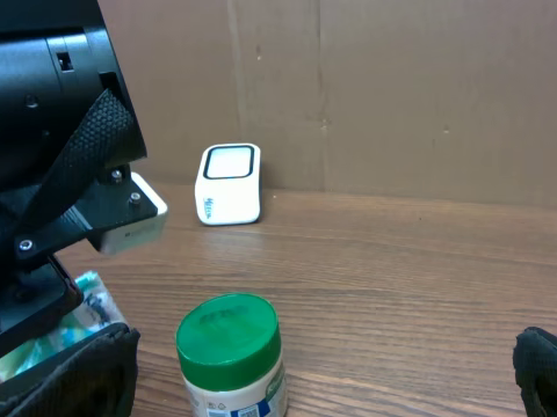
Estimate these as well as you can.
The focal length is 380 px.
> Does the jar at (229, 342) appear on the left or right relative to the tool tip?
Left.
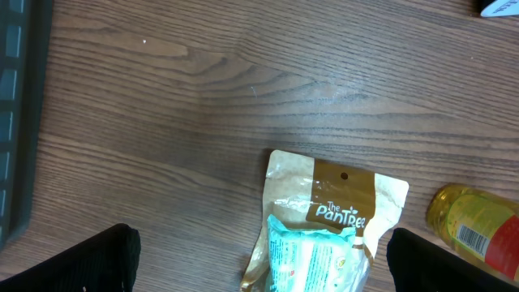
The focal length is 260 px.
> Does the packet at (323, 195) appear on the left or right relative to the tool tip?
Right.
